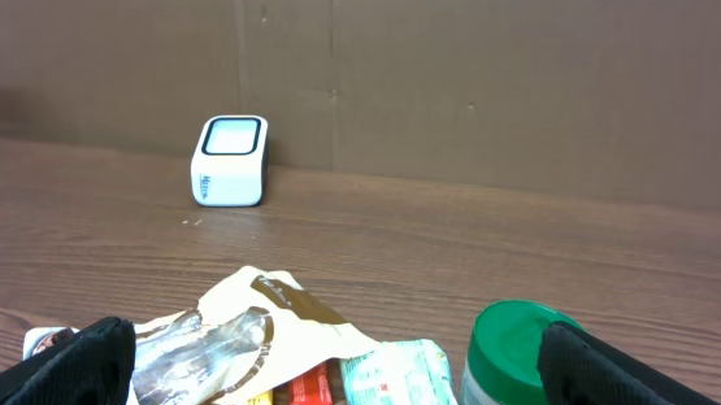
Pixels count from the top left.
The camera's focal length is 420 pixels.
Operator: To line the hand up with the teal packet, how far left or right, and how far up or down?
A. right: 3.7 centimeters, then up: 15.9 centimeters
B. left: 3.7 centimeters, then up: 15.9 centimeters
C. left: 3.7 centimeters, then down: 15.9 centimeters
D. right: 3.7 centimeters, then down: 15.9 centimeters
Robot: D.
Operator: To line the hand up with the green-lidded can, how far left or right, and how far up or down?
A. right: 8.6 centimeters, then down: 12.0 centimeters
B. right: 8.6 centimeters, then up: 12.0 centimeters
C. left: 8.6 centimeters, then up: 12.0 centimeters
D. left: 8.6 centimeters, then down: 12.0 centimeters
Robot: A.
